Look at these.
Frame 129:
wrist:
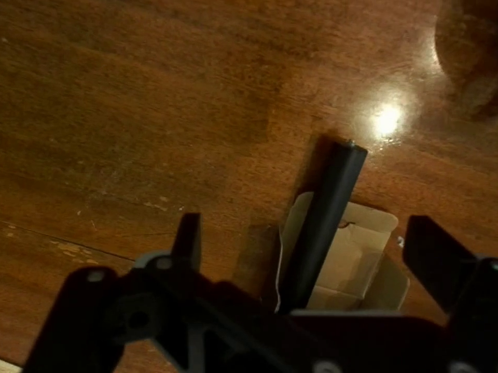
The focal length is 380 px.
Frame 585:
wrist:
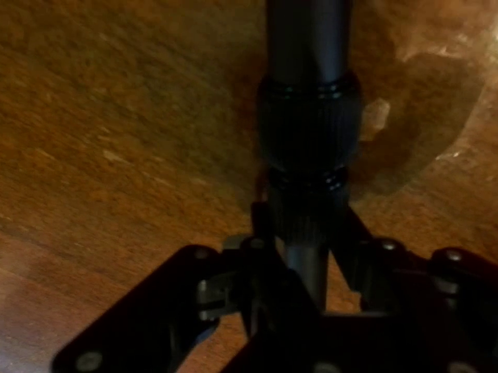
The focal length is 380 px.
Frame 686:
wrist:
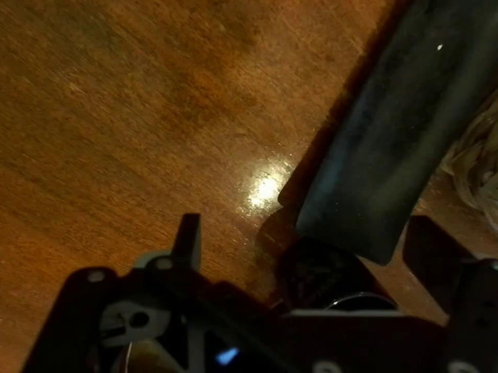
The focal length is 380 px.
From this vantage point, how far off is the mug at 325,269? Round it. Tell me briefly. Somewhere near 31 cm.
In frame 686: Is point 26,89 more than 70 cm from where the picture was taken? no
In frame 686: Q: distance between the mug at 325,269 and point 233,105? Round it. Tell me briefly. They're about 15 cm apart.
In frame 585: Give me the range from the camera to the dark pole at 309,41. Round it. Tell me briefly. Looks like 11 cm.
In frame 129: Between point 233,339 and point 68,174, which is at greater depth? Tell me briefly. Point 68,174 sits farther back.
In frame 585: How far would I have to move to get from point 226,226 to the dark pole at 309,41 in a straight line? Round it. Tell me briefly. My estimate is 10 cm.
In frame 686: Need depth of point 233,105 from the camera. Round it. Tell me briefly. Roughly 31 cm from the viewpoint.
